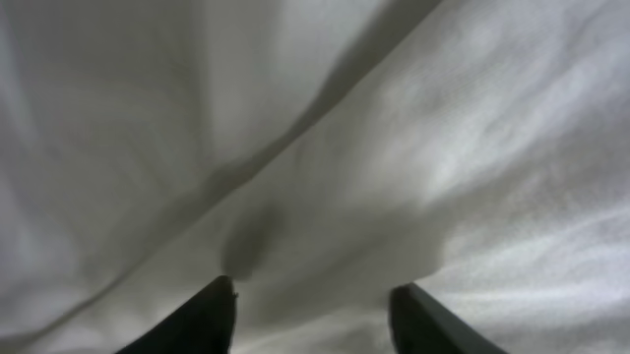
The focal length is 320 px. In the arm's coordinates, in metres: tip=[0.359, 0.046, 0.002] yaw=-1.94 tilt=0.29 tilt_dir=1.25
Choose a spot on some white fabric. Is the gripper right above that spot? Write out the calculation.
White fabric: pixel (449, 186)
Going straight down, the gripper lands at: (322, 267)
Gap right in the picture ≈ 0.033 m
Gap up in the picture ≈ 0.035 m
Picture right, in the arm's axes = (cos(yaw), sin(yaw)) = (cos(-1.94), sin(-1.94)) = (-0.361, -0.933)
Picture up, in the arm's axes = (-sin(yaw), cos(yaw)) = (0.933, -0.361)
Move = gap right × picture right + gap up × picture up = 0.033 × (-0.361, -0.933) + 0.035 × (0.933, -0.361) = (0.021, -0.043) m
Goal = tip + move = (0.359, 0.046) + (0.021, -0.043) = (0.380, 0.003) m
Length of the move = √(0.021² + (-0.043)²) = 0.048 m
Lined up (within 0.02 m)? 0.048 ≥ 0.02, so no
